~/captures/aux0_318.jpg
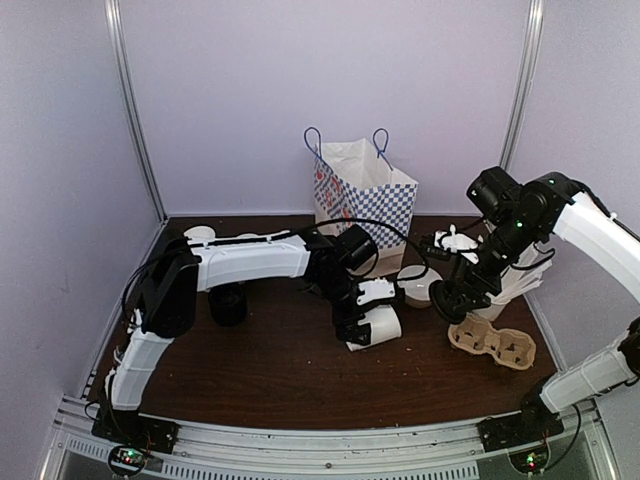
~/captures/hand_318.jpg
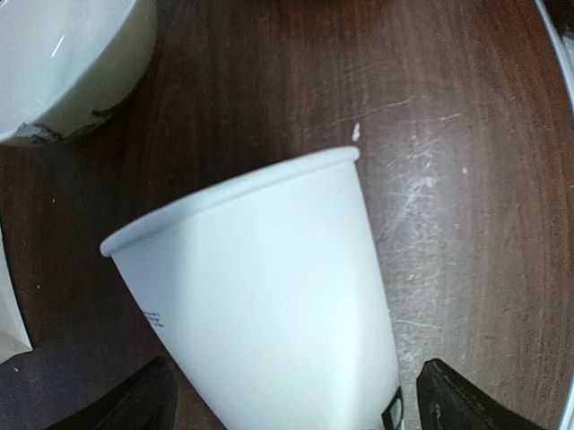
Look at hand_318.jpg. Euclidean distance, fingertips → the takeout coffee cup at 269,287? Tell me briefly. The gap is 5.0 cm.
